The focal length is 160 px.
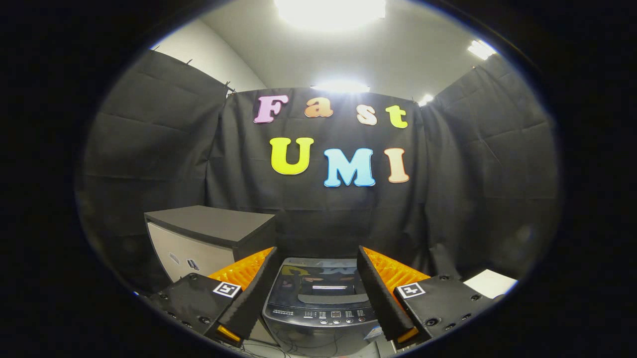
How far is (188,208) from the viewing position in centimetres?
47.6

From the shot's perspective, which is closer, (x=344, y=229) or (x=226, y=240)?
(x=226, y=240)

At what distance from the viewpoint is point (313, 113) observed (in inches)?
46.46

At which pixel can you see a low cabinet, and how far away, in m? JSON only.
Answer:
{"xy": [208, 238], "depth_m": 0.278}

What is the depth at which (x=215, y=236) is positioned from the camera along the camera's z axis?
0.28 meters

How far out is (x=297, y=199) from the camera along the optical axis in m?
1.11

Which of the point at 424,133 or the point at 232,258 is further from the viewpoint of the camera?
the point at 424,133

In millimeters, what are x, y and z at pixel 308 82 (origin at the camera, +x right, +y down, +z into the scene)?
(-283, -2255, 2509)

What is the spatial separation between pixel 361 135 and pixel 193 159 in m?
1.24

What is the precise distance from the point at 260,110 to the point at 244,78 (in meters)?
1.47

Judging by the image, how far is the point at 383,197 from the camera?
1098 millimetres

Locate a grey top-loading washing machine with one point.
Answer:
(319, 298)

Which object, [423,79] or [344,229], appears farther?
[423,79]

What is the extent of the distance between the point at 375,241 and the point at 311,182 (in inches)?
26.71

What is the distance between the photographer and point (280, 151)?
114.1 centimetres

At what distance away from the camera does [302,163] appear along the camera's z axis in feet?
3.73

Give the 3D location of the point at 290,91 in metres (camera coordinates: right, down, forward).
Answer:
(-0.296, -0.963, 1.204)

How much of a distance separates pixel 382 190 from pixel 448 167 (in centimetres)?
52.9

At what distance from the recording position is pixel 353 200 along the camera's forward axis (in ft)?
3.58
